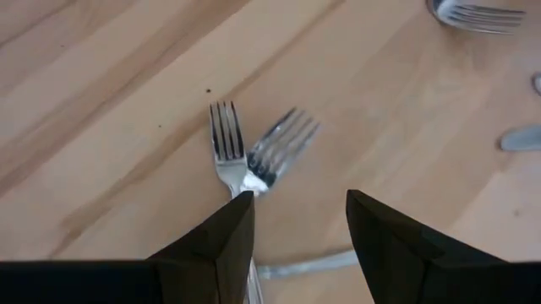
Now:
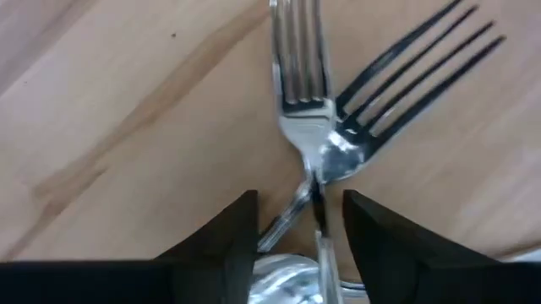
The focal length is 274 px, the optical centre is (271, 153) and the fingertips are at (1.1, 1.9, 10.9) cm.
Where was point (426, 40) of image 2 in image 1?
[287, 124]
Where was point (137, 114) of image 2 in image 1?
[134, 172]
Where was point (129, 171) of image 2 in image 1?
[126, 208]
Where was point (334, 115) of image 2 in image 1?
[247, 163]
